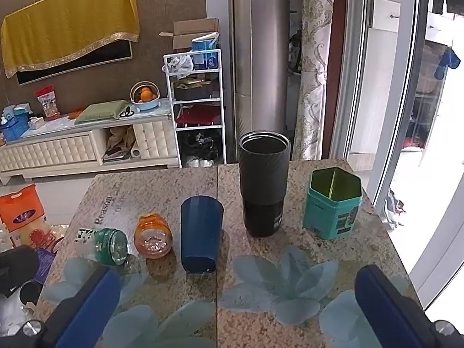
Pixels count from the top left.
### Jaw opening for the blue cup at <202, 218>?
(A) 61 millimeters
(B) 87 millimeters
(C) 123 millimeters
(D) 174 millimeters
A

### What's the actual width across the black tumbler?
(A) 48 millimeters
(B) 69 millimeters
B

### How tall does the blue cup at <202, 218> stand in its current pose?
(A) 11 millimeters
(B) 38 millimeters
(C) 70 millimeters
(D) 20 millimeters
C

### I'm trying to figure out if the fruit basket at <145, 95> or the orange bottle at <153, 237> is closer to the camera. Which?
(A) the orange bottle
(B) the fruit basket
A

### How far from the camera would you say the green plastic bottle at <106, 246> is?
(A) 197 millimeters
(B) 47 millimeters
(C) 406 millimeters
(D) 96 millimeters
C

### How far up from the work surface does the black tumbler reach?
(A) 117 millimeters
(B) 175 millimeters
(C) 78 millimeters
B

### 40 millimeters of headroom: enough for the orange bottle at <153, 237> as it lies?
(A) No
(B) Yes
A

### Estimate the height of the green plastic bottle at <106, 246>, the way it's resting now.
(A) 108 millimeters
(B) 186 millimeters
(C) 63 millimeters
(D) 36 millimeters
C

